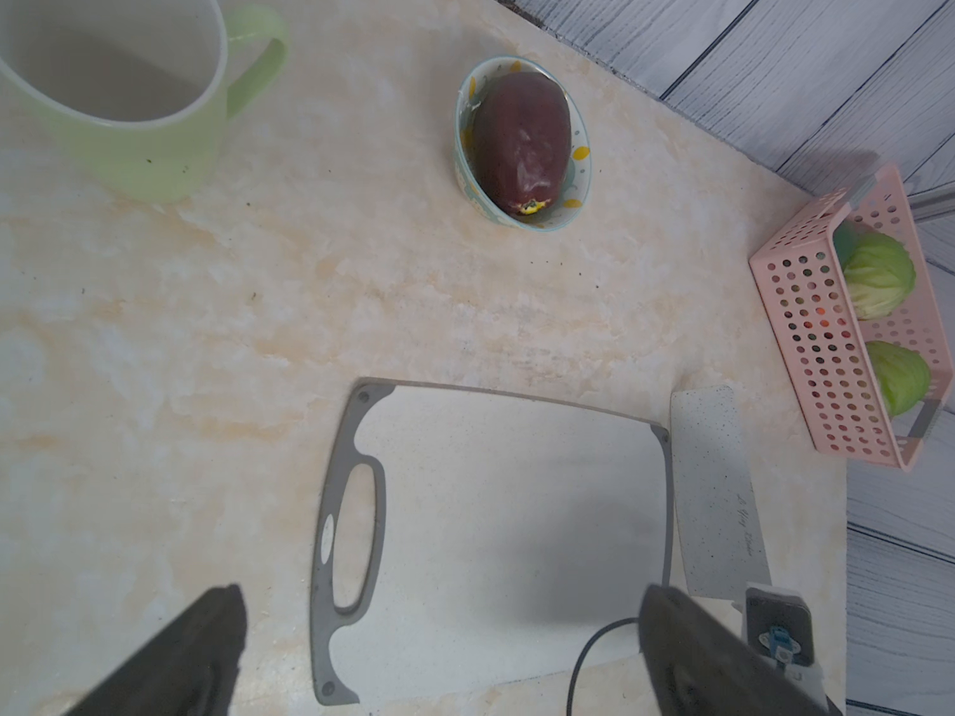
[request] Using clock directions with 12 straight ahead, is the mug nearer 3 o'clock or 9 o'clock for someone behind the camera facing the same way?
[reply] 9 o'clock
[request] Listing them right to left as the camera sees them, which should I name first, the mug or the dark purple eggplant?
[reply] the dark purple eggplant
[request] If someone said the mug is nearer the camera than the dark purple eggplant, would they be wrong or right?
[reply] right
